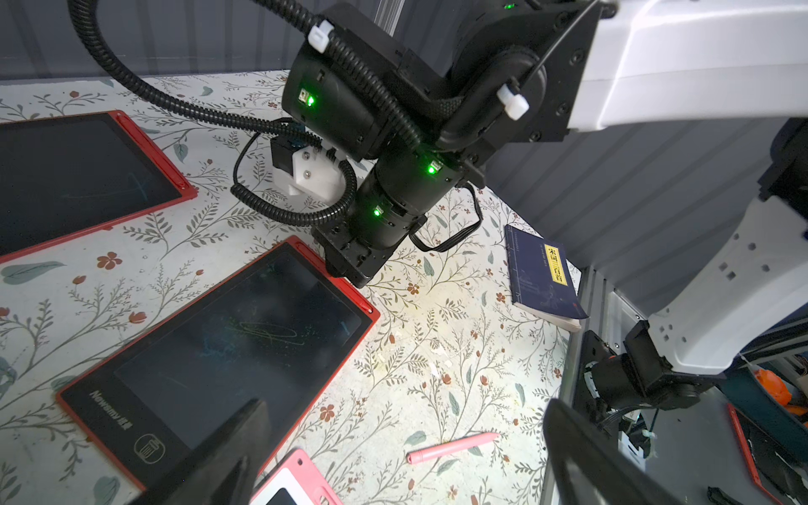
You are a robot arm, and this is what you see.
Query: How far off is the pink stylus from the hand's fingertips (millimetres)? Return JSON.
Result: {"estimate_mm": 250}
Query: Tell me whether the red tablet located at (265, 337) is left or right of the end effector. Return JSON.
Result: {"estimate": "left"}
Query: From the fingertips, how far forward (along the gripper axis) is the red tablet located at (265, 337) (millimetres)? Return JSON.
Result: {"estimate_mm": 148}
